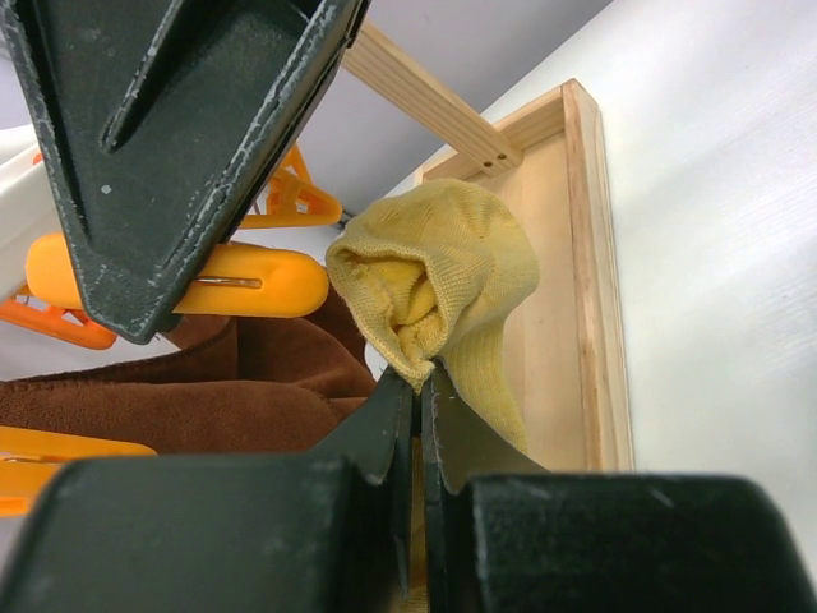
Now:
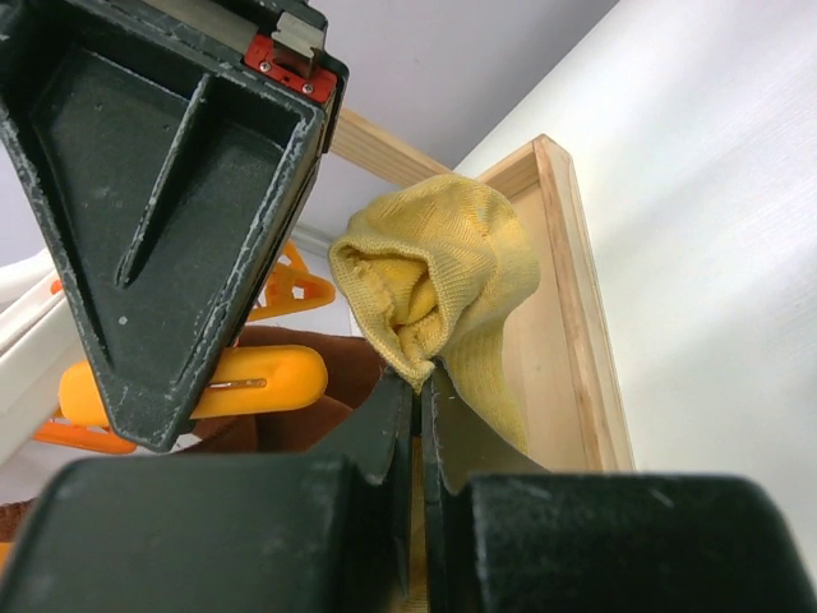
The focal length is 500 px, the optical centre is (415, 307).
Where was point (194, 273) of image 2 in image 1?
[199, 151]
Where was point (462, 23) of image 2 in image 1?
out of view
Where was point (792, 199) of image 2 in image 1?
[788, 194]
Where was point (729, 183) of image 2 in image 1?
[729, 173]
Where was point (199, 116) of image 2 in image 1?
out of view
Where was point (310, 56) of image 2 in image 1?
moved
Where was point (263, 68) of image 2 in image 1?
out of view
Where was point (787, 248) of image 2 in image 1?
[778, 241]
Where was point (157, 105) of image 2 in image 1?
out of view
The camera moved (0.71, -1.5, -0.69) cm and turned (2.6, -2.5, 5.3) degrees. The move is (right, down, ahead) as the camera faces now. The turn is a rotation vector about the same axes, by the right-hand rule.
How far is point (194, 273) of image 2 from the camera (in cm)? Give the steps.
Same point in image 1: (199, 151)
Lens distortion: small
Without the rotation = (199, 151) rotated by (-2.6, 2.5, -5.3) degrees = (215, 197)
Shift in y = 197 − 273 = -76 px
Pixels from centre = 197 − 307 = -110 px
Depth = (focal length × move down − pixels from centre × move ahead) / shift = (500 × (-1.5) − (-110) × (-0.69)) / (-76) = (-750 − 75.9) / (-76) = -825.9 / (-76) = 10.9 cm
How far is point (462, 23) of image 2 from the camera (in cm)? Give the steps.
Same point in image 1: out of view, so can't triangulate
Depth by eye ≈ 63.0 cm
